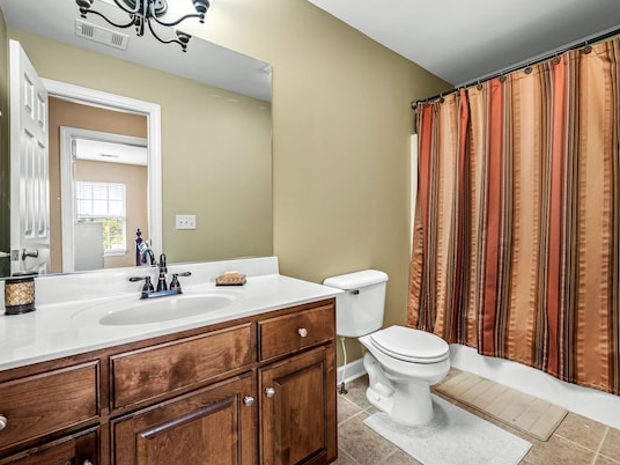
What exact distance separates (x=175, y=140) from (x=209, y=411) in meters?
1.13

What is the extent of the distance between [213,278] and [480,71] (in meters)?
2.69

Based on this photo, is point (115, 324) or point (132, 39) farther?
point (132, 39)

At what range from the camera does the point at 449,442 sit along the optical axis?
5.10 ft

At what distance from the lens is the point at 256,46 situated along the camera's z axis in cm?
169

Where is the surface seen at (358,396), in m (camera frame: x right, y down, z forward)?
(0.30, 1.02, 1.98)

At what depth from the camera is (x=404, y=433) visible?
1630 millimetres

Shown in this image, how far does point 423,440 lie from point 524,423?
583 millimetres

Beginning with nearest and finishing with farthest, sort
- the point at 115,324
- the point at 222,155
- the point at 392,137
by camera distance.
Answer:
the point at 115,324 → the point at 222,155 → the point at 392,137

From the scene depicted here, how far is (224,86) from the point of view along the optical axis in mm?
1613

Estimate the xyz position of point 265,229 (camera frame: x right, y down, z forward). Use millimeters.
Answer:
(-236, -15, 1722)

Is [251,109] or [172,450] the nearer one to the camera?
[172,450]

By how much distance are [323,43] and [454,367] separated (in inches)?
94.1

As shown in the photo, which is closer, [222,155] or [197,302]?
[197,302]

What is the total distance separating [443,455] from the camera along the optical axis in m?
1.47

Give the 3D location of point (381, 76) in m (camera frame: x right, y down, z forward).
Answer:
(0.52, -1.12, 2.30)

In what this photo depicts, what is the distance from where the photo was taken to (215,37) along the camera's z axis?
1567 millimetres

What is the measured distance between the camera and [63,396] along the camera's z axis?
0.74 m

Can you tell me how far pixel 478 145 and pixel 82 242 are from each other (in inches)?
90.1

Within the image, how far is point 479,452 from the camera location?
1.48m

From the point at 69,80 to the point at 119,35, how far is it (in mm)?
280

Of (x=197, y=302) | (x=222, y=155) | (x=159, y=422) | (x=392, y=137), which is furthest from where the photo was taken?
(x=392, y=137)

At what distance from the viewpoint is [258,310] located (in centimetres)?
106
